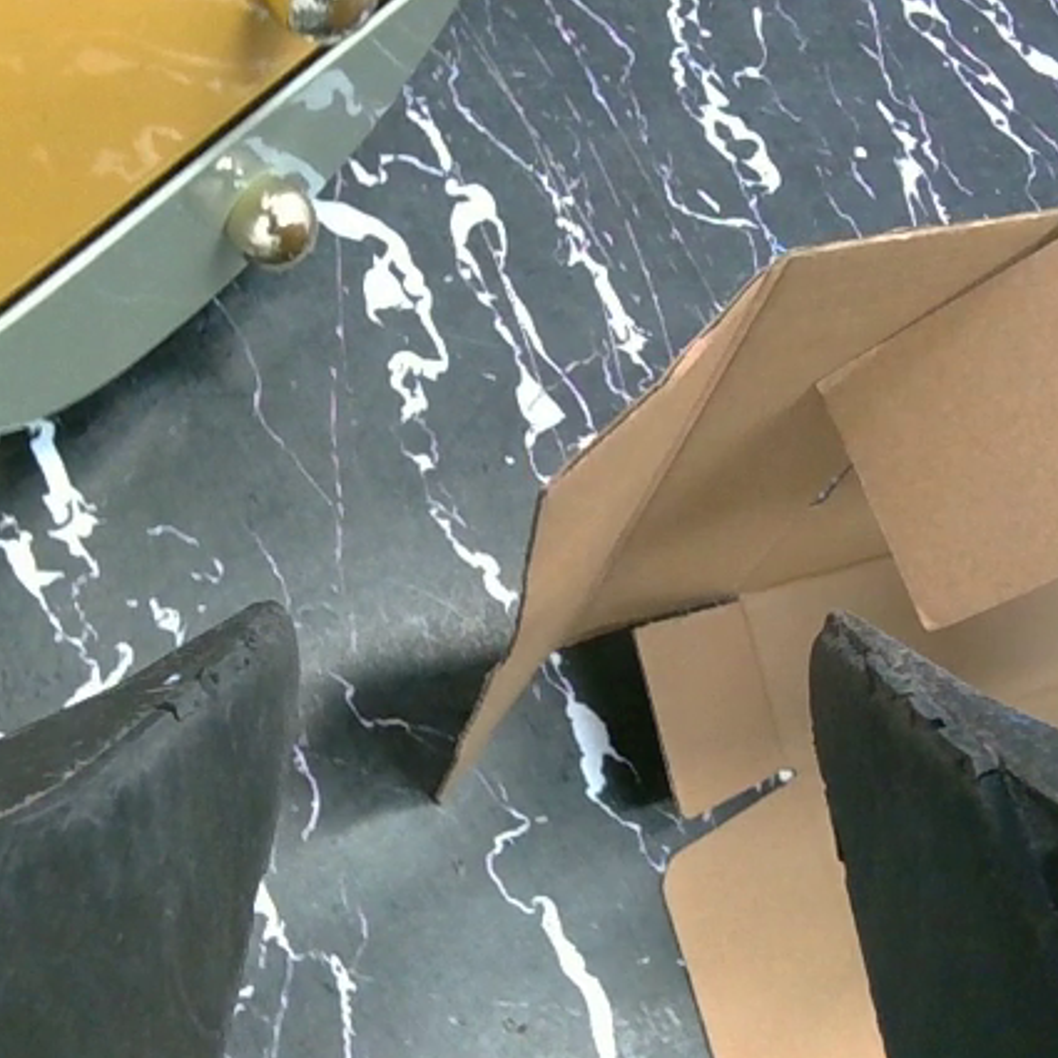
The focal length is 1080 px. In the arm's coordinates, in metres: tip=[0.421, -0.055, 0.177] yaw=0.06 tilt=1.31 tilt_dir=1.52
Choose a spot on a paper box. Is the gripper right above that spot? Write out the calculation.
Paper box: at (1046, 434)
Where the gripper would land: (323, 796)
Error right in the picture ≈ 0.093 m
Error up in the picture ≈ 0.047 m
Picture right, in the arm's axes = (cos(yaw), sin(yaw)) = (cos(0.06), sin(0.06)) = (0.998, 0.060)
Picture up, in the arm's axes = (-sin(yaw), cos(yaw)) = (-0.060, 0.998)
Move = error right × picture right + error up × picture up = 0.093 × (0.998, 0.060) + 0.047 × (-0.060, 0.998) = (0.090, 0.052) m
Goal = tip + move = (0.421, -0.055) + (0.090, 0.052) = (0.511, -0.003) m
Length of the move = √(0.090² + 0.052²) = 0.104 m
Lined up (within 0.02 m)? 0.104 ≥ 0.02, so no
